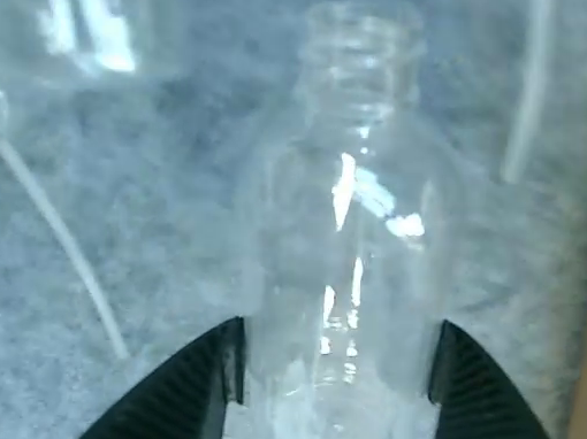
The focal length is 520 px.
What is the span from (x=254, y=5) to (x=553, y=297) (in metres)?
0.111

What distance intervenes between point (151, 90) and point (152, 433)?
8.1 cm

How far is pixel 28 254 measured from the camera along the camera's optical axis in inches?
5.84

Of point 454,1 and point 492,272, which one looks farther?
point 492,272

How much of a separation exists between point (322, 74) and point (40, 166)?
0.253 feet

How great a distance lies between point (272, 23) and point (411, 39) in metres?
0.032

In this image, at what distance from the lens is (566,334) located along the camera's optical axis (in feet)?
0.491

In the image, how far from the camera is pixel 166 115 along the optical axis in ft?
0.432

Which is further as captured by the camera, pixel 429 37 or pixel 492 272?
pixel 492 272

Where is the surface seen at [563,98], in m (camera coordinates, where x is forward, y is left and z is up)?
(0.125, -0.065, 0.029)

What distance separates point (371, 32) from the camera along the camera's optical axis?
0.122 meters

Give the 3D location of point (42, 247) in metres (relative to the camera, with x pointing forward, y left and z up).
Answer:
(0.147, 0.071, -0.008)

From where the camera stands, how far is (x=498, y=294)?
5.75 inches

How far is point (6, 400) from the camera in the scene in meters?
0.170

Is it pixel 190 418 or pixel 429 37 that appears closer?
pixel 190 418

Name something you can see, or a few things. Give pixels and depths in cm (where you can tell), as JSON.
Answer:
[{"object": "open-necked bottle", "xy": [350, 228]}, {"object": "thin dip tube", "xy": [58, 228], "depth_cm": 14.5}]

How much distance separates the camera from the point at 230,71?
0.127 metres

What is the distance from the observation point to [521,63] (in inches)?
4.84
